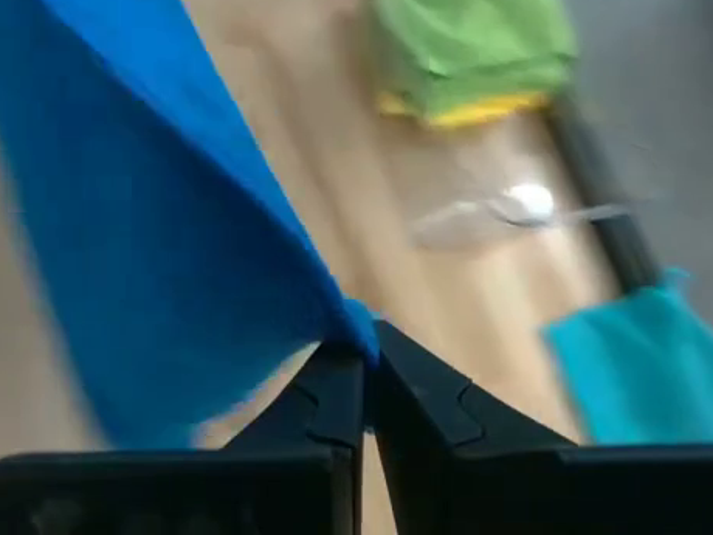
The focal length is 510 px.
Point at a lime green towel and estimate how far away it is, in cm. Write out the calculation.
Location: (473, 37)
Opposite edges: (376, 54), (572, 36)
Apparent size = sqrt((572 - 376)^2 + (54 - 36)^2) = 197 px
True size ≈ 15.3 cm
Depth = focal length * true size / apparent size = 510 * 15.3 / 197 = 39.6 cm
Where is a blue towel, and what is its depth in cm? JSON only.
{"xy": [668, 388], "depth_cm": 41.7}
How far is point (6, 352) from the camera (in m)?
0.29
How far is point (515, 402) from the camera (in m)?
0.40
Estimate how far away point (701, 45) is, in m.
2.11
